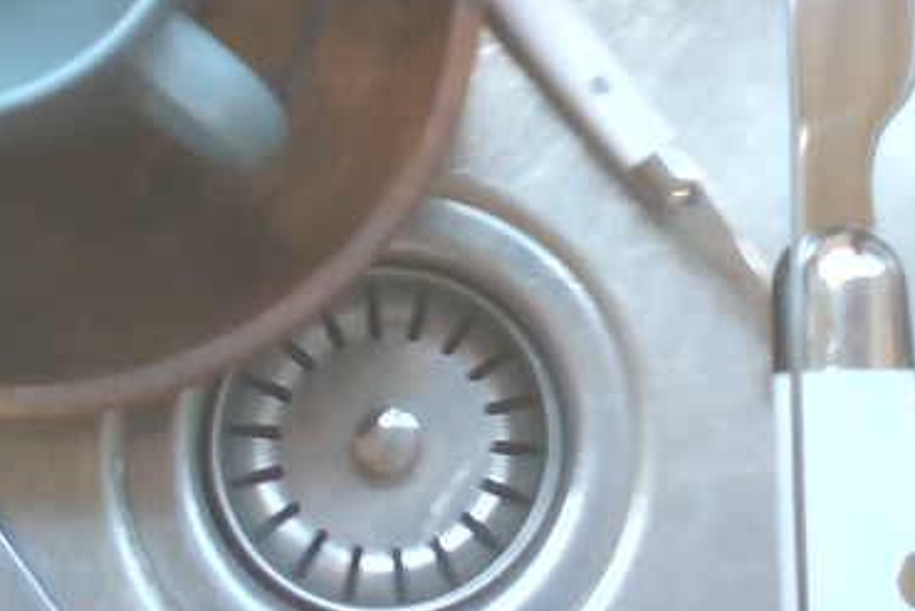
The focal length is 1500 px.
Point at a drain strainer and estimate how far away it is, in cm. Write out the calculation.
Pixel: (384, 466)
Edges: (245, 564), (536, 354)
Size in pixels = sqrt((536 - 245)^2 + (564 - 354)^2) = 359 px
Physical size: about 7.9 cm
Distance from the camera = focal length * physical size / size in pixels = 1500 * 7.9 / 359 = 33.0 cm
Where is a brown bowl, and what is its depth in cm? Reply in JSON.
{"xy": [102, 273], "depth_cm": 31.5}
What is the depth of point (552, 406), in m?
0.344
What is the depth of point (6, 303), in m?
0.308
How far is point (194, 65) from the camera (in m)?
0.254
